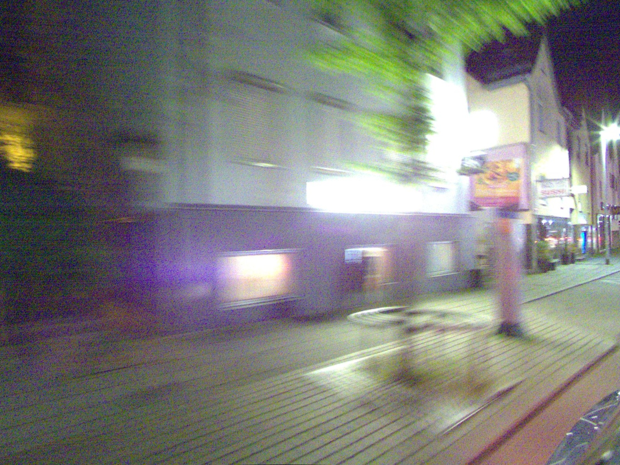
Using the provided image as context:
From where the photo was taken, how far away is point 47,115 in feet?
14.6

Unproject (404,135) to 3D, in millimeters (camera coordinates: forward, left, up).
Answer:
(3830, -918, 918)

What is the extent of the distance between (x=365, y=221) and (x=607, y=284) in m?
8.59

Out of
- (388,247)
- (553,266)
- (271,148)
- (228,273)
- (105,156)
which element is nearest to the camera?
(228,273)

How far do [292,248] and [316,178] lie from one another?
4.67 ft

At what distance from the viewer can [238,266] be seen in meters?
6.20

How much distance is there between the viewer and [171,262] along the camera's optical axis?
5.31 metres

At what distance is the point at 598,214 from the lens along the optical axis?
30.4 meters

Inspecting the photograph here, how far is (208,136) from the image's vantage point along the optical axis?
19.1 ft

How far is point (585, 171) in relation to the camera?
24975 millimetres

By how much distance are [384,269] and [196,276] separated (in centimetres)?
465

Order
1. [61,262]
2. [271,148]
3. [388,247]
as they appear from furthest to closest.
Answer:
[388,247], [271,148], [61,262]

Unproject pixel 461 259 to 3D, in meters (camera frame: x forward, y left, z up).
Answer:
(10.81, -4.10, -0.72)

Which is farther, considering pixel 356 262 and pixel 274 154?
pixel 356 262

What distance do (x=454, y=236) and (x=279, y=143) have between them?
602cm

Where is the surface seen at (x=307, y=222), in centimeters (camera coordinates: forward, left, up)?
(695, 6, 17)

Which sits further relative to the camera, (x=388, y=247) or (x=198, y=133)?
(x=388, y=247)

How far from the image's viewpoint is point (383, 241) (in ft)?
27.8

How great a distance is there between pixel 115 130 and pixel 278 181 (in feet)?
10.6

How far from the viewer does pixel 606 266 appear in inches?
666

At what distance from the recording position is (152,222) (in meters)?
5.25

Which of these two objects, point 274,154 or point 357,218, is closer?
point 274,154

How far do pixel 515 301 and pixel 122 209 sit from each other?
8.27 m
